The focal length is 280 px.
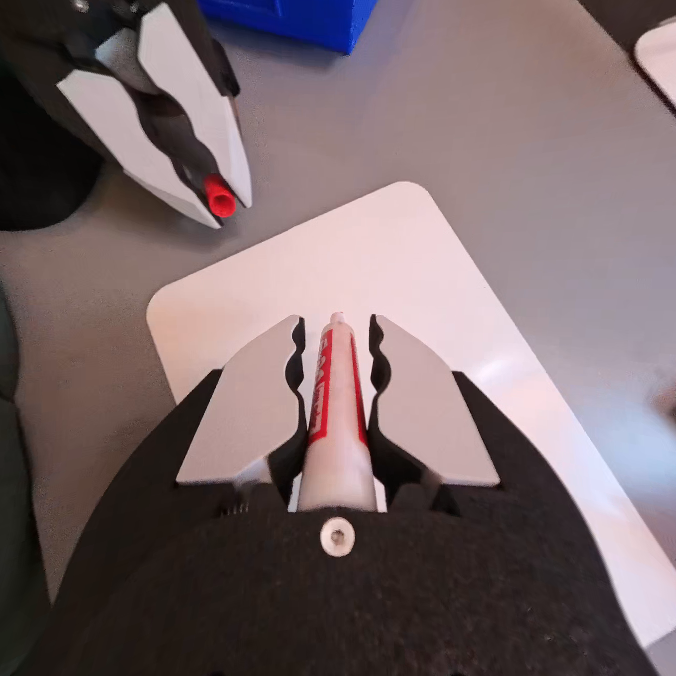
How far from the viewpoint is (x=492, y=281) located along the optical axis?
8.12 inches

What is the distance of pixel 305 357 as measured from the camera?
19.5 cm

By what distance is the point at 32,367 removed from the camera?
19.9 centimetres

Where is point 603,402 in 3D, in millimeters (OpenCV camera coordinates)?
(174, 43, 186)

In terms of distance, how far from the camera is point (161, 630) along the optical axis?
0.040 m

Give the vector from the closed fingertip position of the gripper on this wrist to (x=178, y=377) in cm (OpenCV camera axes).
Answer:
(-10.9, 3.5, 5.0)

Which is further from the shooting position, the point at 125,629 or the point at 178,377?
the point at 178,377

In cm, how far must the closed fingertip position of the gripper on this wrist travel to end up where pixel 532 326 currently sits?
14.7

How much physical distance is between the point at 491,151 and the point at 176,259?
0.872 ft

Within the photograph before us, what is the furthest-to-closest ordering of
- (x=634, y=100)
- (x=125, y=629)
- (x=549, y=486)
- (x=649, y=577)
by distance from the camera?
(x=634, y=100) > (x=649, y=577) > (x=549, y=486) > (x=125, y=629)

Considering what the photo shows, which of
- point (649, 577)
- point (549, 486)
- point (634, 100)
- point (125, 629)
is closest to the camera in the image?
point (125, 629)

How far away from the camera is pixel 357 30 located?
0.819ft

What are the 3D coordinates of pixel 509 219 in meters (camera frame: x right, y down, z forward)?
(0.131, -0.091, 0.217)

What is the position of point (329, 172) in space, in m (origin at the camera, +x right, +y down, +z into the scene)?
(-0.007, -0.134, 0.230)

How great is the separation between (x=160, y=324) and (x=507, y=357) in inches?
9.58

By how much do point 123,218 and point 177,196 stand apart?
3.60 inches

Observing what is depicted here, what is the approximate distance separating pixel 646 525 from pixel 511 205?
8.88 inches

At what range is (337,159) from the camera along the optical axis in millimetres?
233

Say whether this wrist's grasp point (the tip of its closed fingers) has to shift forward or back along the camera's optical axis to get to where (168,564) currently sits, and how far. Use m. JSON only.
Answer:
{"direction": "back", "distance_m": 0.098}

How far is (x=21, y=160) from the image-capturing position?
21.6cm

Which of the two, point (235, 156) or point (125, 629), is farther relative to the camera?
point (235, 156)

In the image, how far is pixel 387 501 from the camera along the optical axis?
17.0cm

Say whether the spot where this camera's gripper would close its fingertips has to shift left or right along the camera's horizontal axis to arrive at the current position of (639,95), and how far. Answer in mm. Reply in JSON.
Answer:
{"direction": "right", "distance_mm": 257}

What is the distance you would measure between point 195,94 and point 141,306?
0.454 ft

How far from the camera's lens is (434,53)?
0.843ft

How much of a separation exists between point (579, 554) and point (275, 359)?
3.41 inches

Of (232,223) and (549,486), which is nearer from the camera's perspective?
(549,486)
